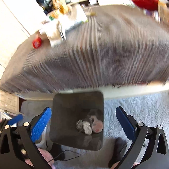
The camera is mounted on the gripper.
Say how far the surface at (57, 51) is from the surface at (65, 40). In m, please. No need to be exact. ~0.04 m
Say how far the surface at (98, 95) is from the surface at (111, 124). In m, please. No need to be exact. ~0.26 m
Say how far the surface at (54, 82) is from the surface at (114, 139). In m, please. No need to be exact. ~0.41 m
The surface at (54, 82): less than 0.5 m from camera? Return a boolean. True
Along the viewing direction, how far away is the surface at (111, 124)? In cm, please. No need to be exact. I'd say 39 cm.
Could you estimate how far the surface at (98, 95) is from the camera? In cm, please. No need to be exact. Estimated at 25 cm.
